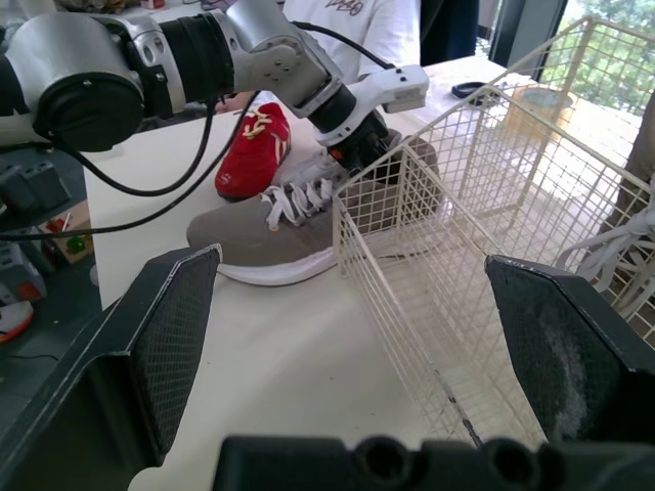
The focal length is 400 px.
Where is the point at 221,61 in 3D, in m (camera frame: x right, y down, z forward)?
(-0.077, -0.135, 0.293)

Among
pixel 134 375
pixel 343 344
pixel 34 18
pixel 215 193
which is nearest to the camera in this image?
pixel 134 375

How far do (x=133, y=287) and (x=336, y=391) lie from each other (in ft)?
0.889

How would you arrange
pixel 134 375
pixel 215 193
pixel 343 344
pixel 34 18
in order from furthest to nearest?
pixel 215 193, pixel 343 344, pixel 34 18, pixel 134 375

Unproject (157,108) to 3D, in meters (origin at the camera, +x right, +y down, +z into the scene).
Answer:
(-0.123, -0.099, 0.288)

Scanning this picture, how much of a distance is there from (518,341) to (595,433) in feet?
0.081

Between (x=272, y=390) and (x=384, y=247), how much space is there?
0.178 meters

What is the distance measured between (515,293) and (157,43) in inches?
11.13

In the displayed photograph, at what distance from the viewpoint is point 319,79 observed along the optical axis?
0.341m

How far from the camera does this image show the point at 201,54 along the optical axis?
0.930 feet

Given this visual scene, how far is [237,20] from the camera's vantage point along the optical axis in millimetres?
295

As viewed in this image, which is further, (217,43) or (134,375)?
(217,43)

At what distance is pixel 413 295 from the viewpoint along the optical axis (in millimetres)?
378

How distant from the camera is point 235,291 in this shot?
39.2cm

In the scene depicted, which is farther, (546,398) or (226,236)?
(226,236)

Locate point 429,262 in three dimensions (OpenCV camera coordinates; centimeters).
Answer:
(10.4, 1.7, 40.5)

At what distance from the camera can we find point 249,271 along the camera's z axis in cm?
38.8

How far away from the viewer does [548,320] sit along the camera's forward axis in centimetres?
7.5

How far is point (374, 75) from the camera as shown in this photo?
37.7 cm

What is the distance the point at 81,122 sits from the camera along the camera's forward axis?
255mm

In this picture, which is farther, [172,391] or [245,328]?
[245,328]

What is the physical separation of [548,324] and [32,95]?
0.297 meters

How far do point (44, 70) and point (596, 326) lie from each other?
11.75 inches
